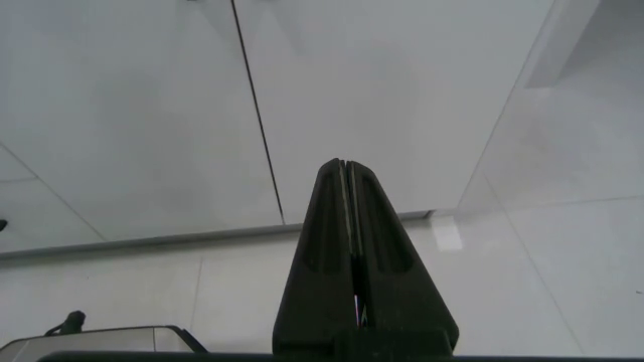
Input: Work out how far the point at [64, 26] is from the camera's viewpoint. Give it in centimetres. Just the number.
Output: 34.3
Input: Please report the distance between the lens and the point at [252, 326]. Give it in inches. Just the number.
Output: 26.2
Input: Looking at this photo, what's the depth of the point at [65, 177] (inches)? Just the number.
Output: 20.9
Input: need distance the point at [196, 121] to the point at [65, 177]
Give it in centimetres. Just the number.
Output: 26.4
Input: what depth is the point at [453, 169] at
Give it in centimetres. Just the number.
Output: 62.6
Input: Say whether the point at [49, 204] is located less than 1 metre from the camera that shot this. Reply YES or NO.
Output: YES
